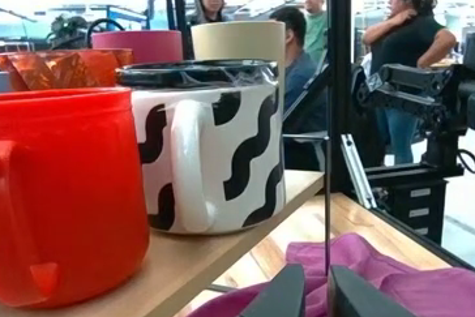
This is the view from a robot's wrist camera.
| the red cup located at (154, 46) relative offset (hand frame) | Left: 12 cm, then up: 7 cm, then forward: 28 cm |
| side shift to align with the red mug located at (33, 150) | Left: 10 cm |
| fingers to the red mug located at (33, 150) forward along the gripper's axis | 5 cm |
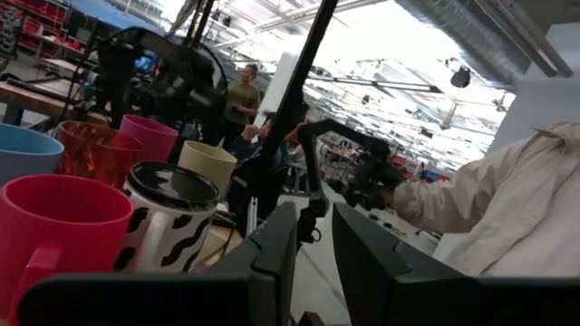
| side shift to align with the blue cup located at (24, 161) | Left: 23 cm |
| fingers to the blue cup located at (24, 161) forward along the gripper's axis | 13 cm |
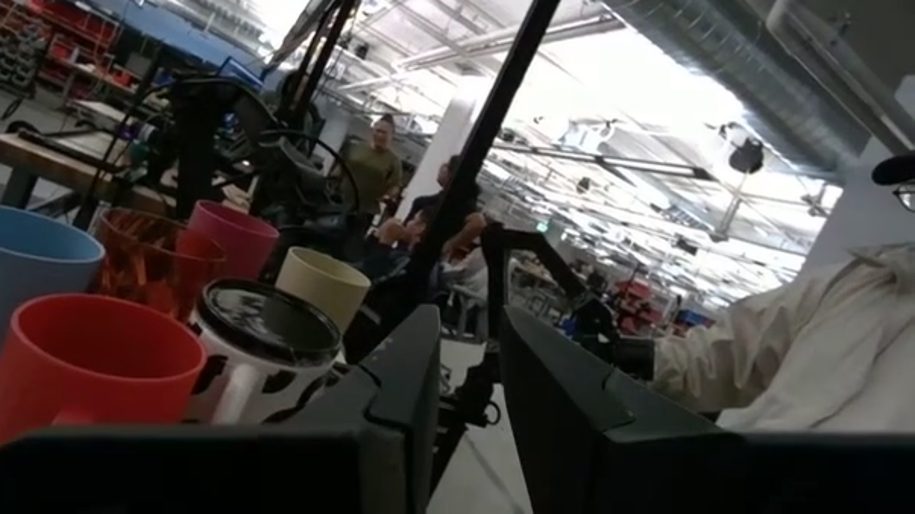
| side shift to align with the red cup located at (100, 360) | Left: 19 cm |
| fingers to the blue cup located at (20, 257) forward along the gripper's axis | 13 cm |
